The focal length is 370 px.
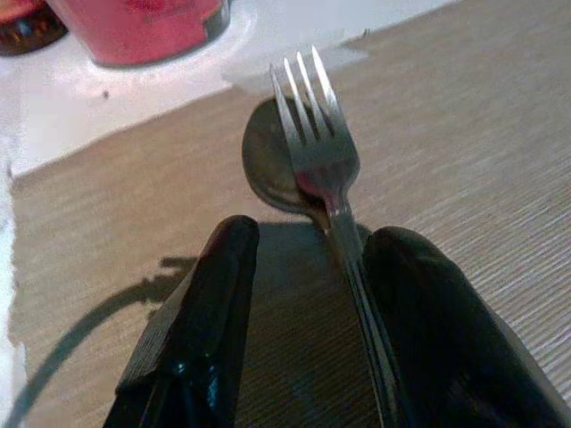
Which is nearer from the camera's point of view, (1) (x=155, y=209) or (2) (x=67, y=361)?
(2) (x=67, y=361)

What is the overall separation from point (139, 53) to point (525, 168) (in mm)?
216

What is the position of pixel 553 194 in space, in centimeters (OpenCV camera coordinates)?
(9.1, -0.6, 12.1)

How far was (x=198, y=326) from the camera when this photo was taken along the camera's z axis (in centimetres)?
6.4

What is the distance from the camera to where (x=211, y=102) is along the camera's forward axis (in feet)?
0.625

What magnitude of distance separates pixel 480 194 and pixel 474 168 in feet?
0.041

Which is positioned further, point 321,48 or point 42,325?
point 321,48

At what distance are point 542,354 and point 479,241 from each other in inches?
1.41

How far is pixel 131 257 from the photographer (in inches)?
5.24

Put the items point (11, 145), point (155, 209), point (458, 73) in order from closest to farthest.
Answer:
point (155, 209), point (458, 73), point (11, 145)

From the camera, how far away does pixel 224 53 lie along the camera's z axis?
8.97 inches

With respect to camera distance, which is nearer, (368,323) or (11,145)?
(368,323)

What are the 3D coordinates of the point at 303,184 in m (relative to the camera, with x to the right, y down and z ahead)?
(0.006, -0.011, 0.131)

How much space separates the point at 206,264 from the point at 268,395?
0.043 metres

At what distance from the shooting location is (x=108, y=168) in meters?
0.168

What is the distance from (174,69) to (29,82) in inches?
4.23

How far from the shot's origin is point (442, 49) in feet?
0.607

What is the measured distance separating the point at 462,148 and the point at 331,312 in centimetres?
8.5

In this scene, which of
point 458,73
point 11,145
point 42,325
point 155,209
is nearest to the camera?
point 42,325

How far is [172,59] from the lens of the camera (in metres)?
0.229

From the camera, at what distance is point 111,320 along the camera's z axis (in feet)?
0.389

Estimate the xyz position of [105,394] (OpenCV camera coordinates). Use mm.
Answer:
(-52, 53, 104)

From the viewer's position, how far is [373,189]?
134mm
